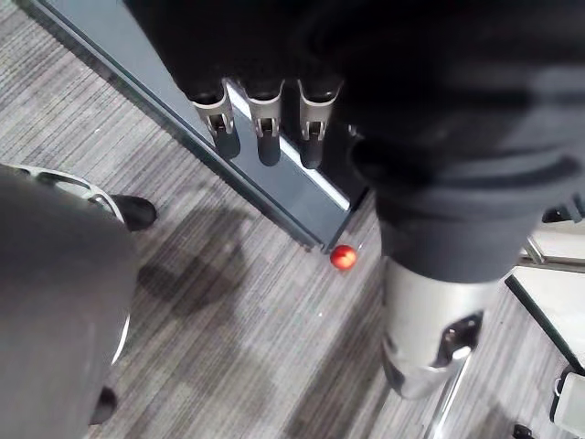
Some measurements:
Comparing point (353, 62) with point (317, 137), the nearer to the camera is point (353, 62).
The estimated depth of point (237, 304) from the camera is 58.0 centimeters.
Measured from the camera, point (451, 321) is 9.6 centimeters away.
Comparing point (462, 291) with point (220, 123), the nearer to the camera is point (462, 291).
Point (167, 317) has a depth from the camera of 53.6 centimeters.
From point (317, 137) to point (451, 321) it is 10.4 centimeters.
